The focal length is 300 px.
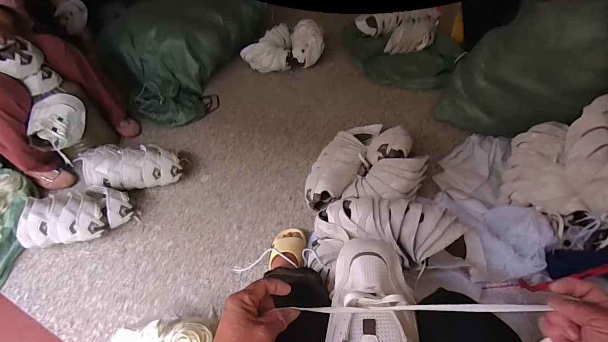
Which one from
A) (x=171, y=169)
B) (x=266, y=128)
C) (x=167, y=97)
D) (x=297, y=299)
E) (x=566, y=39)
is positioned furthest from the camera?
(x=167, y=97)

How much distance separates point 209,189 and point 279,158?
29.4 centimetres

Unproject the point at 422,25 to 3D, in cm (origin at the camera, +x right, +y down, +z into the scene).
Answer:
(62.6, -76.9, 159.5)

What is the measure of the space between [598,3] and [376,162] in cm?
63.4

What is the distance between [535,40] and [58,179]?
1.649 m

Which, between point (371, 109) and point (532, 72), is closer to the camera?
point (532, 72)

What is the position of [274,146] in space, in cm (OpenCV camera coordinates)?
(-12.1, -10.0, 125.8)

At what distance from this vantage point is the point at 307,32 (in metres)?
1.583

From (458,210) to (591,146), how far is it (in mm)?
357

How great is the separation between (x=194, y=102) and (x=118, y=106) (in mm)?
310

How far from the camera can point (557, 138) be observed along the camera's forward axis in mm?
830

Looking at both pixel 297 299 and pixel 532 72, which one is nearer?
pixel 297 299

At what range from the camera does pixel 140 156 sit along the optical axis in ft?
3.574

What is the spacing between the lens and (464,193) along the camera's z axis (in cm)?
100.5

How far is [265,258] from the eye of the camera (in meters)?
0.914

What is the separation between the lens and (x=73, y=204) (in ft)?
3.190

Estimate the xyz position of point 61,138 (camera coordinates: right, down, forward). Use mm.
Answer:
(-877, -118, 1104)

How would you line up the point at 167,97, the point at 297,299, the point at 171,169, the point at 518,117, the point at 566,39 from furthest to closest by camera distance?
the point at 167,97, the point at 171,169, the point at 518,117, the point at 566,39, the point at 297,299

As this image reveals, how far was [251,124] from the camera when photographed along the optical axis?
1.361 metres

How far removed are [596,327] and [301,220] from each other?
788 mm

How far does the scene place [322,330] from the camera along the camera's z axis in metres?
0.401

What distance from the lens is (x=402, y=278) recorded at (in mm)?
442

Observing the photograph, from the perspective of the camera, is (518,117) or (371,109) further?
(371,109)
